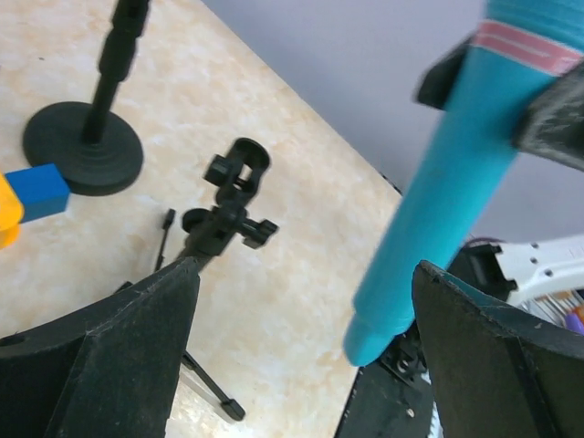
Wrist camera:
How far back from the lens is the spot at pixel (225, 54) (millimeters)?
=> 638 mm
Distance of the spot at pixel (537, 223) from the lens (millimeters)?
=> 721 mm
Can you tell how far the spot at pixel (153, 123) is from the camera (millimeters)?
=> 478 mm
